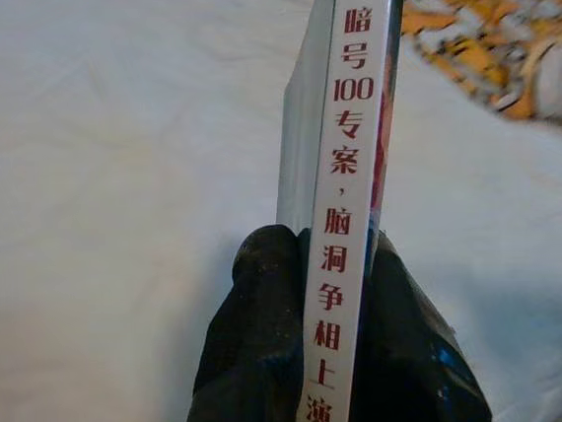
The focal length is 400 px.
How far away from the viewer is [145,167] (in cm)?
35.6

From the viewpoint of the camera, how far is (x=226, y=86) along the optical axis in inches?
18.68

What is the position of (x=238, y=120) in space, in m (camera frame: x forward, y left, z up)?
(0.437, 0.046, 0.097)

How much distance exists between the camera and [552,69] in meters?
0.596

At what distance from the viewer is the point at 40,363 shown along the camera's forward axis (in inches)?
9.17

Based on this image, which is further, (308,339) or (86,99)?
(86,99)

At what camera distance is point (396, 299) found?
0.064 metres

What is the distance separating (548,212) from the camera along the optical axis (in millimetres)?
484

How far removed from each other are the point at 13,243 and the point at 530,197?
539 millimetres

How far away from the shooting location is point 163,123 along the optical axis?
401 mm

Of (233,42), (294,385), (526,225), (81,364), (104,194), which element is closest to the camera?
(294,385)

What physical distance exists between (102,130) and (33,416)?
24.4cm

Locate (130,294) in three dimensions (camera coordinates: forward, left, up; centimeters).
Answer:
(27.1, 10.2, -5.7)

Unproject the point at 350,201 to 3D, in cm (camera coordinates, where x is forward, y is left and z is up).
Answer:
(6.3, -1.1, 0.1)

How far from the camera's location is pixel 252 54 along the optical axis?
1.768 feet

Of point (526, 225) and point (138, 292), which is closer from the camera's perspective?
point (138, 292)

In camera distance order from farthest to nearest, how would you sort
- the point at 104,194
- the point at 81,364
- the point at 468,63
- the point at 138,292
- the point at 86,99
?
1. the point at 468,63
2. the point at 86,99
3. the point at 104,194
4. the point at 138,292
5. the point at 81,364

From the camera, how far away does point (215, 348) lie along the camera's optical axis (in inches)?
2.34

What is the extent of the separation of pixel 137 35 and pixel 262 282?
513mm

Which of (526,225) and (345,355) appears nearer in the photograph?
(345,355)

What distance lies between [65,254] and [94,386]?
95 millimetres

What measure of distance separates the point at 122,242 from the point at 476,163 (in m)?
0.429

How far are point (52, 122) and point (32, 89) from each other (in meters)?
0.054
